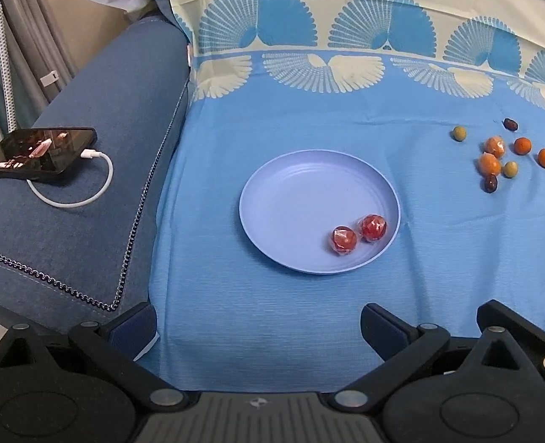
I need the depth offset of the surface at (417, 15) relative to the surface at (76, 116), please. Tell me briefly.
By about 9.1 in.
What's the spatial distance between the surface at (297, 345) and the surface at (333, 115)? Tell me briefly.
Somewhere around 15.7 in.
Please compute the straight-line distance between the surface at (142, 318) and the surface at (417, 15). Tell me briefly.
Close to 31.3 in.
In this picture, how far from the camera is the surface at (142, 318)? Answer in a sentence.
I'd say 4.6 in.
